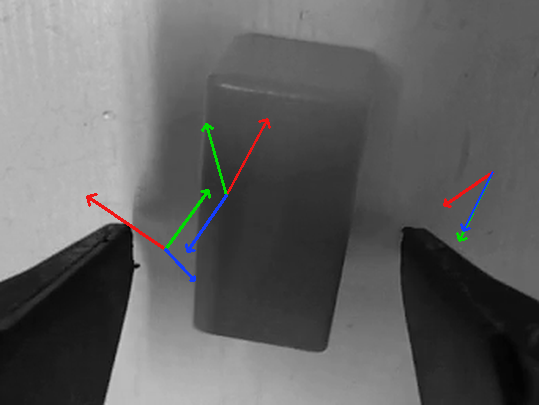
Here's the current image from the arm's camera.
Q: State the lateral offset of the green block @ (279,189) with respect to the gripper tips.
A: I'd say 0.4 cm right.
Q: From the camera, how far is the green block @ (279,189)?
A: Close to 11.5 cm.
